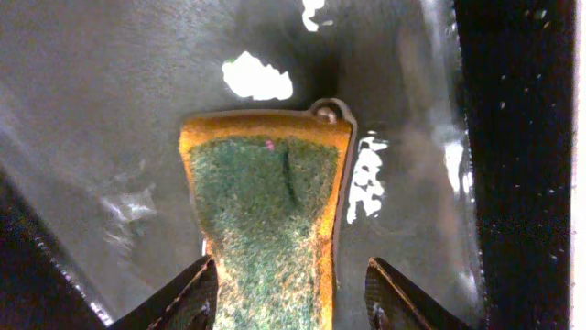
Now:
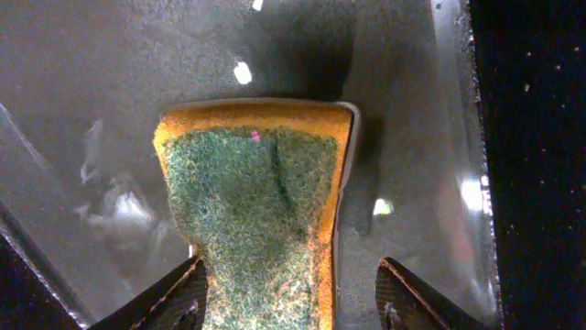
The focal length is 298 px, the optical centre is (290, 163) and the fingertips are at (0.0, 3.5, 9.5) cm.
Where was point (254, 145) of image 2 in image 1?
[268, 152]
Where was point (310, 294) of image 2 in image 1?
[313, 285]
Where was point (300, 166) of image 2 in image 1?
[307, 171]
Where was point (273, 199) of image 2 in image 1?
[283, 199]
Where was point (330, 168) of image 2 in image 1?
[331, 173]
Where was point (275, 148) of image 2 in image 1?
[286, 155]
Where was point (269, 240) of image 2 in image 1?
[278, 235]
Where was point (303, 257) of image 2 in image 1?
[307, 251]
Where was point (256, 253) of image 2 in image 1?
[268, 247]
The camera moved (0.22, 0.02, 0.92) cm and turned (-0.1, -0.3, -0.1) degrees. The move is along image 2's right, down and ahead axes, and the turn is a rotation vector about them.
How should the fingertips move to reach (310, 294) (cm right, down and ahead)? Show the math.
In image 1: (313, 285)
Lens distortion: small
Corrected for the turn = (313, 285) rotated by (0.1, 0.3, 0.1) degrees = (314, 284)
Parallax in y = 284 - 294 = -10 px
Pixels from centre = 284 - 163 = 121 px
Depth = (focal length * move down - pixels from centre * move ahead) / parallax = (298 * 0.02 - 121 * 0.92) / (-10) = (5.96 - 111.32) / (-10) = -105.36 / (-10) = 10.5 cm
Right of the camera = (x - centre x) * depth / focal length = (310 - 290) * 10.5 / 298 = 0.7 cm
Down from the camera = (y - centre y) * depth / focal length = (294 - 163) * 10.5 / 298 = 4.6 cm
From the fingertips = (right, down, depth) - fingertips = (0.7, 4.6, 10.5) - (0.0, 3.5, 9.5) = (0.7, 1.1, 1.0) cm
Is that point where the fingertips would close? maybe
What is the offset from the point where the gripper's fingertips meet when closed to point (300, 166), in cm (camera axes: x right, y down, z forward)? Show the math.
In image 1: (307, 171)
Lens distortion: small
Corrected for the turn = (307, 171) rotated by (0.1, 0.3, 0.1) degrees = (309, 171)
Parallax in x = 309 - 300 = 9 px, too small to triangulate
Depth by eye ~ 8.8 cm
Right of the camera = (x - centre x) * depth / focal length = (300 - 290) * 8.8 / 298 = 0.3 cm
Down from the camera = (y - centre y) * depth / focal length = (166 - 163) * 8.8 / 298 = 0.1 cm
From the fingertips = (right, down, depth) - fingertips = (0.3, 0.1, 8.8) - (0.0, 3.5, 9.5) = (0.3, -3.4, -0.7) cm
Is that point where the fingertips would close? no
